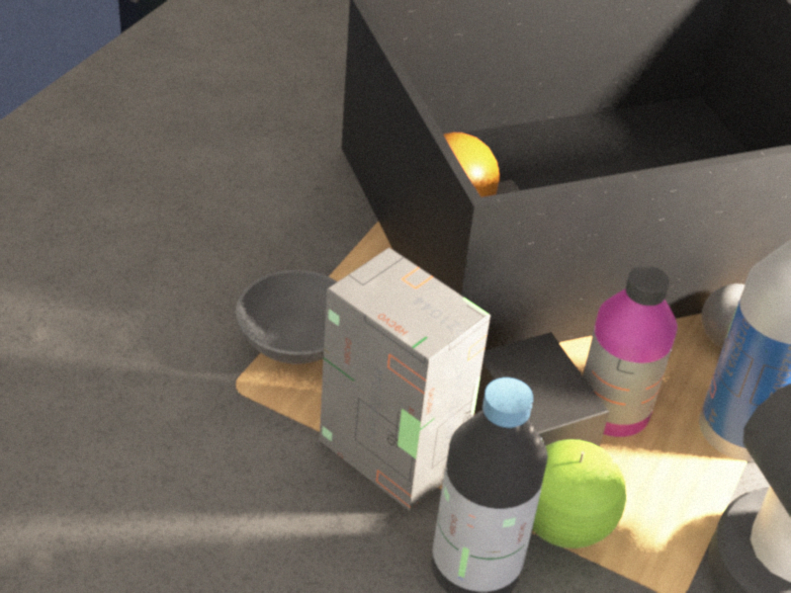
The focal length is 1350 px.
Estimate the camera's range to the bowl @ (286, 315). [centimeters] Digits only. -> 112.8
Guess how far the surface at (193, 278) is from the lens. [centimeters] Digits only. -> 116.1
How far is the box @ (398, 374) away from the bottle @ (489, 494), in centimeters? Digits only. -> 11.0
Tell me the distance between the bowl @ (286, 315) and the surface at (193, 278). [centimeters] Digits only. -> 9.5
